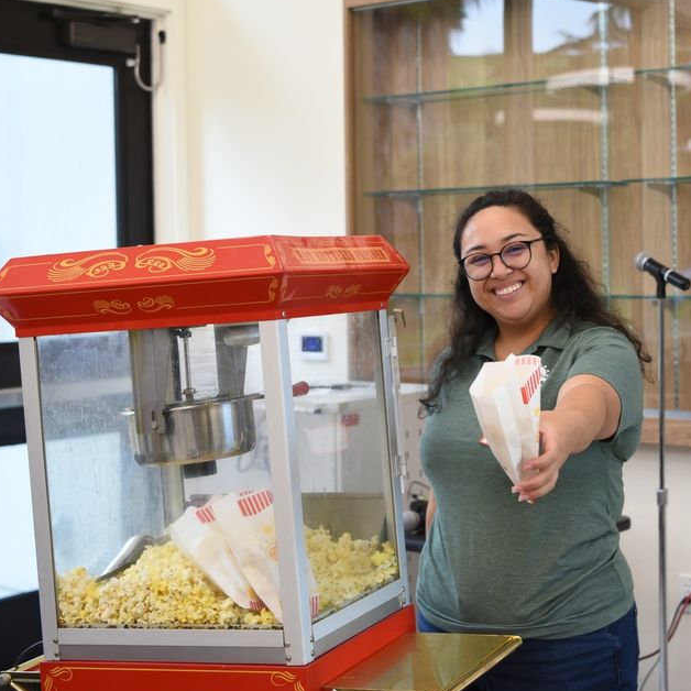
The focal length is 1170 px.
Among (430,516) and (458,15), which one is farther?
(458,15)

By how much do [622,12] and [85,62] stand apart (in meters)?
1.93

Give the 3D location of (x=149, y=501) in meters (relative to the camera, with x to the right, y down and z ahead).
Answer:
(-0.26, 0.20, 1.54)

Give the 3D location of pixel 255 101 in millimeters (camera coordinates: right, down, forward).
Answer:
(-319, -866, 4175)

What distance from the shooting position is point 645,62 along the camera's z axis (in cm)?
333

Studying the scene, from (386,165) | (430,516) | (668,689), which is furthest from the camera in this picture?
(386,165)

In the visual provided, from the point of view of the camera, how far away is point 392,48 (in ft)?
12.5

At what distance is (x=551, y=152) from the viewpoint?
351 centimetres

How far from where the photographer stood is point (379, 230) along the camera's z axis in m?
3.82

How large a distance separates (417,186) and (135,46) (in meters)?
1.27

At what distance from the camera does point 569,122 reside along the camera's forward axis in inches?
137

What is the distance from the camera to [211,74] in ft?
14.1

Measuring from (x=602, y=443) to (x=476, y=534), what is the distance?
0.25m

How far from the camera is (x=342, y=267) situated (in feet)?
5.07

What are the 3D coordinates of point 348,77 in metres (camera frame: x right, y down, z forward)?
(0.01, -0.85, 3.74)

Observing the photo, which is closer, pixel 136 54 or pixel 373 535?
pixel 373 535

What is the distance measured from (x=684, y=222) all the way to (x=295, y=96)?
145cm

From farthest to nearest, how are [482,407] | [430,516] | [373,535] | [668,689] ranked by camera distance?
[668,689] → [430,516] → [373,535] → [482,407]

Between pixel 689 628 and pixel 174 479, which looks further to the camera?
pixel 689 628

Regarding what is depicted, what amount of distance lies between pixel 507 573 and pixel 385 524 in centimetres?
25

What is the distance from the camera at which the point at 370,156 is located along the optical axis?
12.5 ft

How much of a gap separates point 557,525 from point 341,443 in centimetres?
41

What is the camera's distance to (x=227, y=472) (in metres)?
1.52
